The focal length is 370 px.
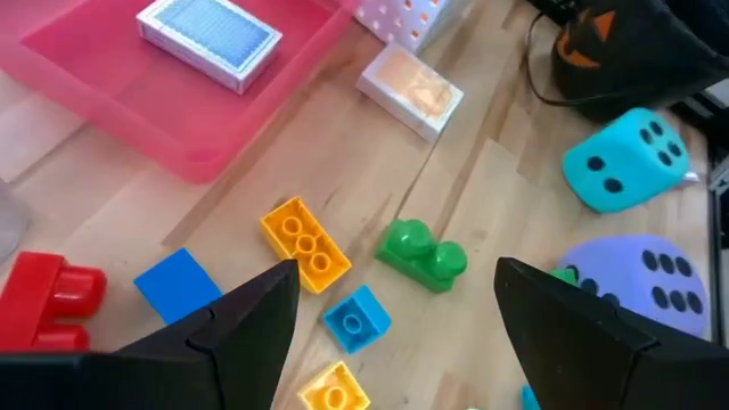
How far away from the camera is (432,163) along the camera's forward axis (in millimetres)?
349

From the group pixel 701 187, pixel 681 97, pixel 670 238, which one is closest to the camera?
pixel 681 97

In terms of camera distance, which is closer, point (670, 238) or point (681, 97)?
point (681, 97)

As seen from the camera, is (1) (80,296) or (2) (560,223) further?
(2) (560,223)

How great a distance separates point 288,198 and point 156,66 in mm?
149

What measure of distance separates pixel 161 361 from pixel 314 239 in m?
0.213

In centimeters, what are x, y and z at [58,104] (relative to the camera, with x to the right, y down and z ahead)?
(-21.4, -7.2, 25.2)

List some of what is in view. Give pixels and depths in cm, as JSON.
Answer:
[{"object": "green brick", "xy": [420, 251], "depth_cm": 27.0}, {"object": "small blue brick", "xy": [354, 317], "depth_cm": 24.2}, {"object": "yellow-orange brick", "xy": [303, 242], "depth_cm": 25.8}]

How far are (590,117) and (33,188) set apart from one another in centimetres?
55.5

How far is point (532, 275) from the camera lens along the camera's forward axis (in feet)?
0.300

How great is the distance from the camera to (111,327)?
216 millimetres

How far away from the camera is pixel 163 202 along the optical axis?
253 mm

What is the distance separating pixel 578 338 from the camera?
72mm

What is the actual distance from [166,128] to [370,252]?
0.180 meters

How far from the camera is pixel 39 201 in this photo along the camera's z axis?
228 mm

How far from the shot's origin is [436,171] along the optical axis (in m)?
0.348

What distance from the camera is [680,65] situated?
1.169 ft

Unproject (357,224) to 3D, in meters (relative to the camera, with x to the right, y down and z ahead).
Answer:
(-0.008, 0.013, 0.298)
